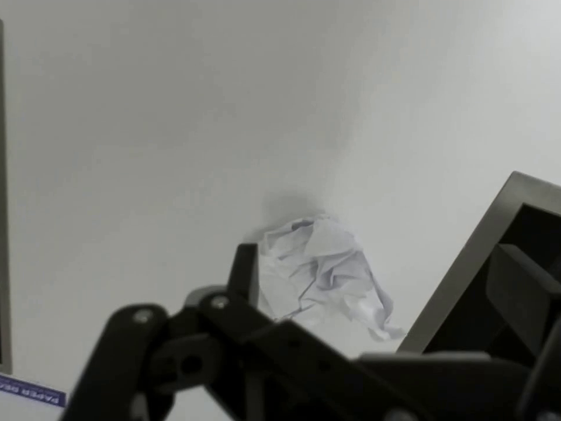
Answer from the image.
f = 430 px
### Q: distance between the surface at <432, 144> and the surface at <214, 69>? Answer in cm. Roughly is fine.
Around 13 cm

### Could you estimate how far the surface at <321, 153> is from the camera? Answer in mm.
Around 263 mm

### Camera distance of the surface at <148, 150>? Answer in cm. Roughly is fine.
Around 28 cm

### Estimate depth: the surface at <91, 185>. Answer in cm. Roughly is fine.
Around 30 cm

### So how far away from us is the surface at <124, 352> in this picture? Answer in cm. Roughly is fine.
Around 10 cm

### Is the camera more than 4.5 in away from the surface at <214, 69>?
Yep

